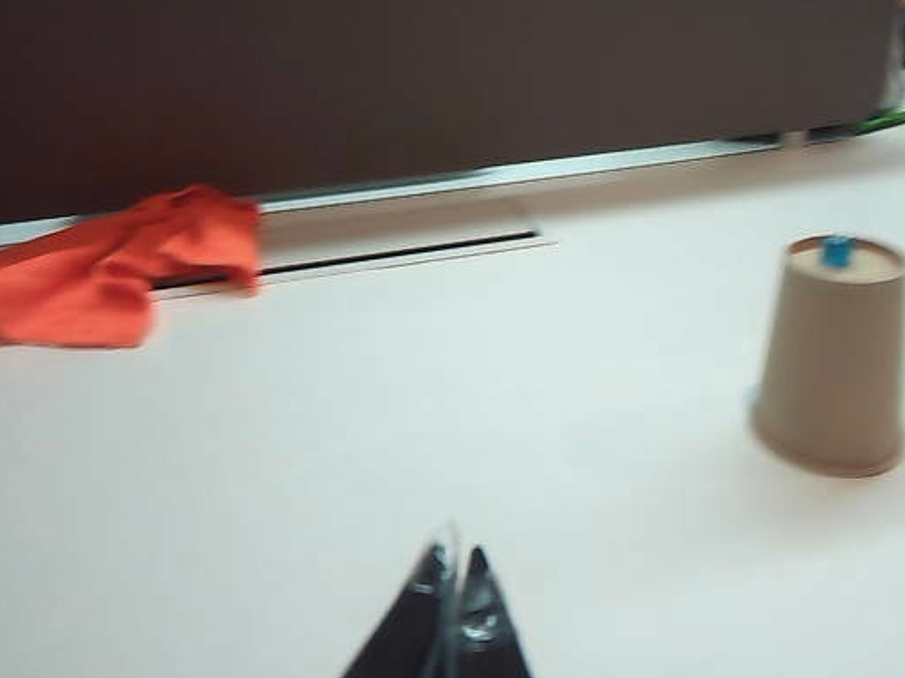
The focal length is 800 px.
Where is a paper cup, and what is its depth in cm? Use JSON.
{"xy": [833, 355], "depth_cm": 34.8}
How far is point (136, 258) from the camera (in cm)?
56.9
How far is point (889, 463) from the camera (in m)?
0.368
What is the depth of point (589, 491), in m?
0.359
